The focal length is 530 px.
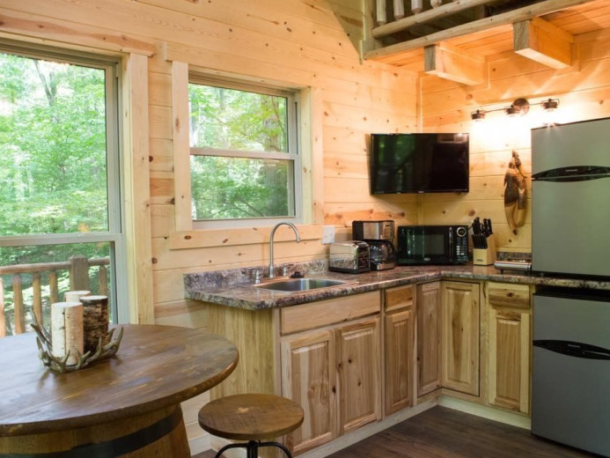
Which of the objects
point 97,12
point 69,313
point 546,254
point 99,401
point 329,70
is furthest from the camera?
point 329,70

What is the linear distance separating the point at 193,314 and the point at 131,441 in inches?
58.6

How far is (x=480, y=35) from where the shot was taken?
3.34 meters

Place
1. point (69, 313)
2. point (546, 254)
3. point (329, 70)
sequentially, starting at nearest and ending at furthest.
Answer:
point (69, 313), point (546, 254), point (329, 70)

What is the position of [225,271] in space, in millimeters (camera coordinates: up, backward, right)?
(-241, -2993, -448)

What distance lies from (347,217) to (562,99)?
163 cm

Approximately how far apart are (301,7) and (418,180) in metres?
1.46

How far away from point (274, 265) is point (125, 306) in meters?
0.90

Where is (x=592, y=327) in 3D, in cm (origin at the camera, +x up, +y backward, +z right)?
(-51, -277, 150)

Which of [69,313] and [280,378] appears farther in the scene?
[280,378]

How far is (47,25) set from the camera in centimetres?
236

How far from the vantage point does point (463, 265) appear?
375cm

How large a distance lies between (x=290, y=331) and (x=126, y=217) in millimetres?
1016

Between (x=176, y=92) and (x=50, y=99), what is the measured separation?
0.61 metres

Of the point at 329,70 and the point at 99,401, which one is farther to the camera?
the point at 329,70

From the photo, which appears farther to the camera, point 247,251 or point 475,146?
point 475,146

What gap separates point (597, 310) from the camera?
275 centimetres

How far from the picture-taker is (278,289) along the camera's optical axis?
10.2ft

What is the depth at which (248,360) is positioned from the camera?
265 cm

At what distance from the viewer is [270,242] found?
123 inches

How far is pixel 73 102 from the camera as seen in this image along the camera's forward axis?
259 centimetres

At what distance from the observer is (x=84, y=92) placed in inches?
104

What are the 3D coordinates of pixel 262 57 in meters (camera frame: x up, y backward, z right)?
(1.02, -3.17, -0.25)
